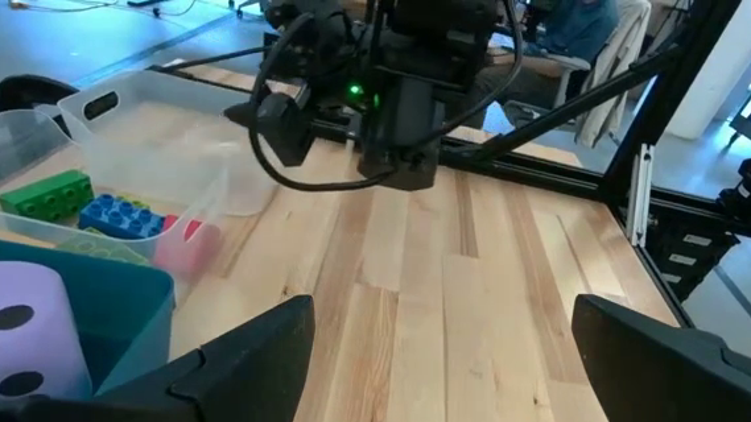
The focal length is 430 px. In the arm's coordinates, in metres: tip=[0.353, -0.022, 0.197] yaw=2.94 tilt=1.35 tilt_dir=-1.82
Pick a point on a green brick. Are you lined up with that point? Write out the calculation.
Green brick: pixel (49, 199)
Spot straight below the gripper: below the picture
Gap right in the picture: about -0.301 m
Gap up in the picture: about 0.245 m
Picture right, in the arm's axes = (cos(yaw), sin(yaw)) = (cos(2.94), sin(2.94)) = (-0.980, 0.200)
Picture up, in the arm's axes = (-sin(yaw), cos(yaw)) = (-0.200, -0.980)
Move = gap right * picture right + gap up * picture up = -0.301 * (-0.980, 0.200) + 0.245 * (-0.200, -0.980) = (0.246, -0.300) m
Goal = tip + move = (0.353, -0.022) + (0.246, -0.300) = (0.599, -0.322) m
Distance to move = sqrt(0.246^2 + (-0.300)^2) = 0.388 m
Lined up (within 0.02 m)? 0.388 >= 0.02, so no
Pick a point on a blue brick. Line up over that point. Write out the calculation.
Blue brick: pixel (123, 222)
Spot straight below the gripper: below the picture
Gap right in the picture: about -0.229 m
Gap up in the picture: about 0.228 m
Picture right, in the arm's axes = (cos(yaw), sin(yaw)) = (cos(2.94), sin(2.94)) = (-0.980, 0.200)
Picture up, in the arm's axes = (-sin(yaw), cos(yaw)) = (-0.200, -0.980)
Move = gap right * picture right + gap up * picture up = -0.229 * (-0.980, 0.200) + 0.228 * (-0.200, -0.980) = (0.179, -0.269) m
Goal = tip + move = (0.353, -0.022) + (0.179, -0.269) = (0.532, -0.291) m
Distance to move = sqrt(0.179^2 + (-0.269)^2) = 0.323 m
Already lined up (within 0.02 m)? 0.323 >= 0.02, so no
